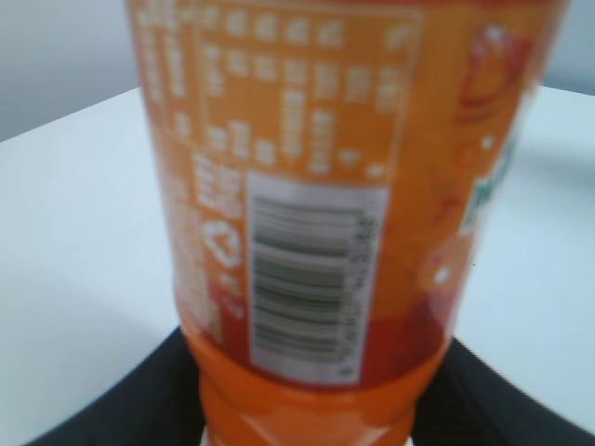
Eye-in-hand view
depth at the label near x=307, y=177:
49 millimetres
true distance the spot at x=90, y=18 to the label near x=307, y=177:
521 millimetres
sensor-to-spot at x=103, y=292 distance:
248 millimetres
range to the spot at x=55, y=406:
195 millimetres
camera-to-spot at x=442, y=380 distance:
87 millimetres
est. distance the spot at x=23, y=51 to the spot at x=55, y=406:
377 millimetres
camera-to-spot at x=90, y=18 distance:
479 millimetres
